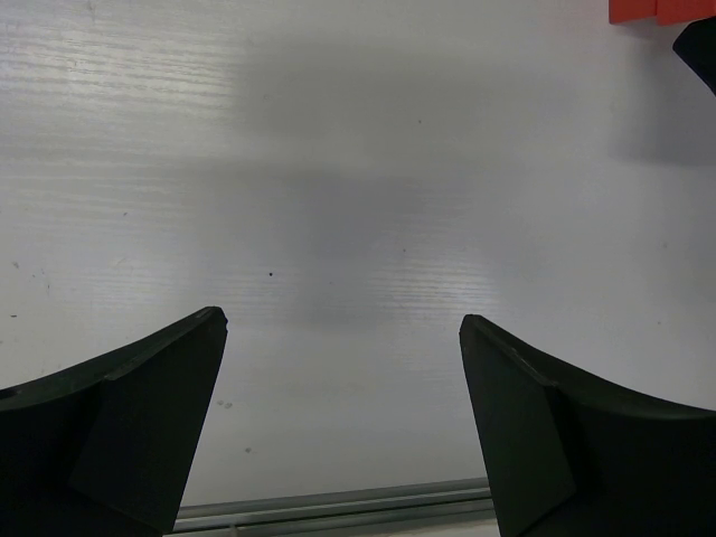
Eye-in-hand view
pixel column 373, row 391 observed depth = 0.286 metres
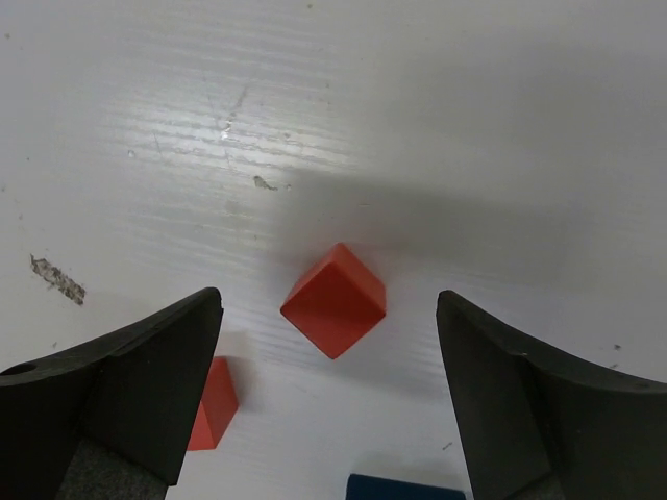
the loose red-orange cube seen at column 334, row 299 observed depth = 0.151 metres
